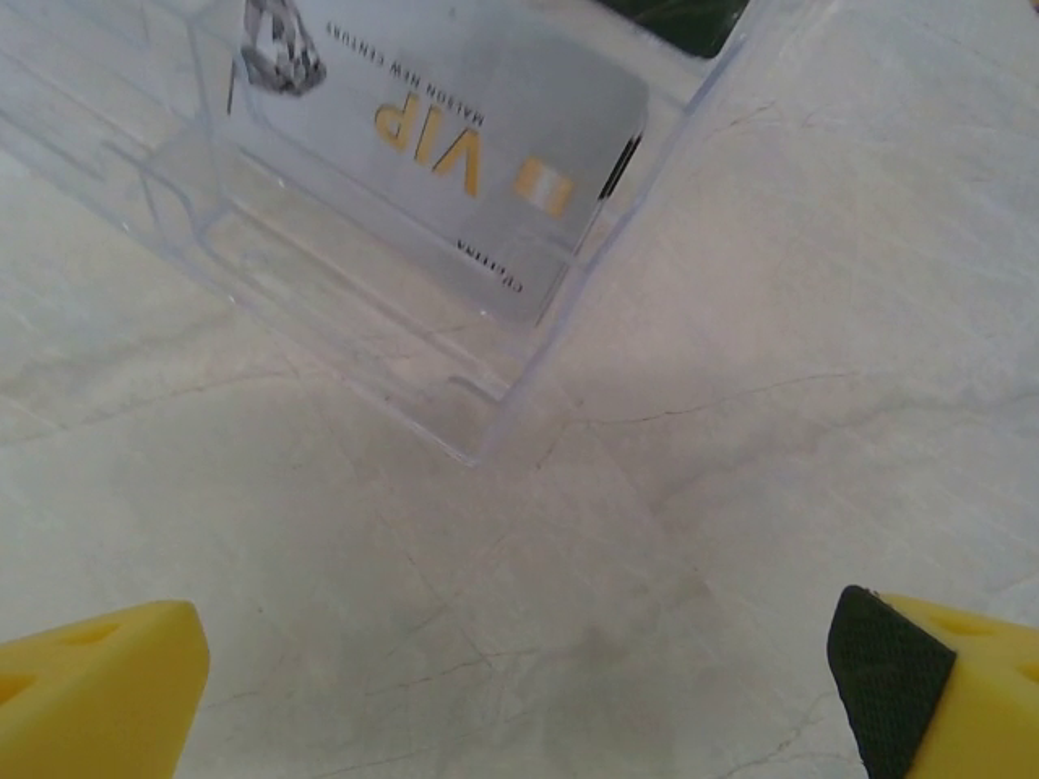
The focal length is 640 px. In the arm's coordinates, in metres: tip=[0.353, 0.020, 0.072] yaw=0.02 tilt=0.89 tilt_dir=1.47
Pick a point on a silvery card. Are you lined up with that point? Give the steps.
Silvery card: at (439, 148)
Going straight down, the gripper lands at: (485, 649)
Error right in the picture ~ -0.016 m
Error up in the picture ~ 0.093 m
Picture right, in the arm's axes = (cos(yaw), sin(yaw)) = (cos(0.02), sin(0.02)) = (1.000, 0.020)
Picture up, in the arm's axes = (-sin(yaw), cos(yaw)) = (-0.020, 1.000)
Move = error right * picture right + error up * picture up = -0.016 * (1.000, 0.020) + 0.093 * (-0.020, 1.000) = (-0.018, 0.093) m
New position = tip + move = (0.353, 0.020) + (-0.018, 0.093) = (0.335, 0.113) m
Length of the move = sqrt((-0.018)**2 + 0.093**2) = 0.095 m
Lined up (within 0.02 m)? 0.095 >= 0.02, so no
